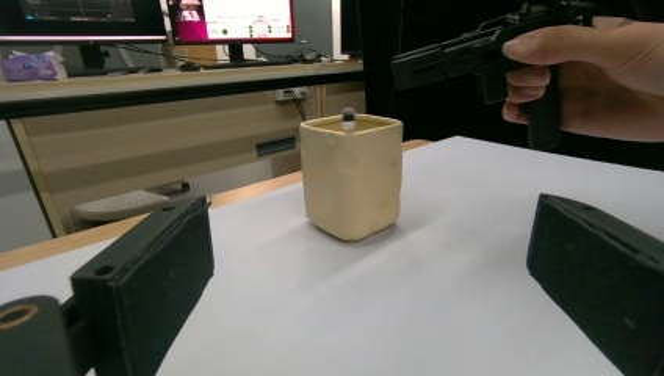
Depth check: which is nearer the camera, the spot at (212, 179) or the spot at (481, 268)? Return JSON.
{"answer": "spot at (481, 268)"}
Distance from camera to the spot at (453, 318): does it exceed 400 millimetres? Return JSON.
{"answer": false}
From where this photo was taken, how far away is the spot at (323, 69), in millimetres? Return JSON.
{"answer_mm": 1463}
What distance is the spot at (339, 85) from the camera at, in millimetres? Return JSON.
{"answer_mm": 1691}
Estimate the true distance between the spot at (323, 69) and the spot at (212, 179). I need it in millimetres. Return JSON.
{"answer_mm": 1126}
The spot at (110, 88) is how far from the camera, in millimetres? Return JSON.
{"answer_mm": 1106}
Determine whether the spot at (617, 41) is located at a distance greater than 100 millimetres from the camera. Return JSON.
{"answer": true}
